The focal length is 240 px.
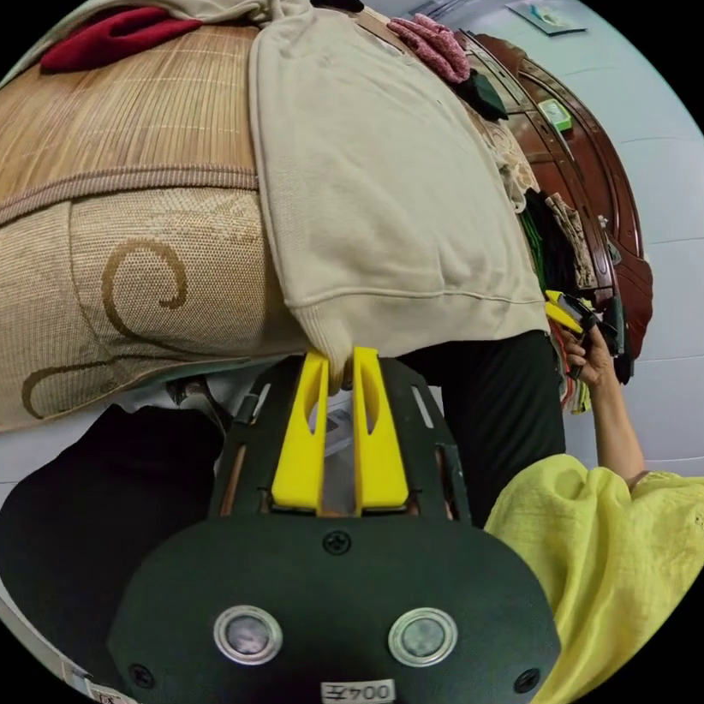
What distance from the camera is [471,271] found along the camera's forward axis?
31.1 cm

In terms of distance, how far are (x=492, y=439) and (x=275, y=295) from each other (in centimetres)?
46.1

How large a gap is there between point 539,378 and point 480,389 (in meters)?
0.14

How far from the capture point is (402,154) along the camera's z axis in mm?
234

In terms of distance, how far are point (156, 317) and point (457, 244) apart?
33.8 centimetres

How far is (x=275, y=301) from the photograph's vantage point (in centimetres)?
18.3

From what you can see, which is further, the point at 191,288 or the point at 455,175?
the point at 455,175

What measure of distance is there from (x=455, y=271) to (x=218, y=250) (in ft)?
0.85

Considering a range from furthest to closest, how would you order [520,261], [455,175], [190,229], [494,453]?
[520,261] > [494,453] > [455,175] > [190,229]

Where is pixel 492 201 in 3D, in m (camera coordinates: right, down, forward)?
(0.318, -0.333, 0.430)

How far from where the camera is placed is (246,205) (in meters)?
0.14

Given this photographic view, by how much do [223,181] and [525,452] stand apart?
568mm

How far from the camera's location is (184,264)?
125mm

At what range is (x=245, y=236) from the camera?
0.467ft

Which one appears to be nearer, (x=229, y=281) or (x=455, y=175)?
(x=229, y=281)

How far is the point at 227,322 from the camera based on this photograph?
6.81 inches

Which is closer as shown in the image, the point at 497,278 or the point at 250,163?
the point at 250,163

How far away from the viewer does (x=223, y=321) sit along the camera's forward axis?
17.0cm

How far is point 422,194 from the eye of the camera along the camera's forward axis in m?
0.25

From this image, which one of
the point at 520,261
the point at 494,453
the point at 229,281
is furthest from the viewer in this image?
the point at 520,261

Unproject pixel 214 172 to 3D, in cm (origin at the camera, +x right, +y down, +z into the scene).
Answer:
(-9.0, -12.2, 11.9)

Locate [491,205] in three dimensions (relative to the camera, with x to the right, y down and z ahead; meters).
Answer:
(0.306, -0.314, 0.421)
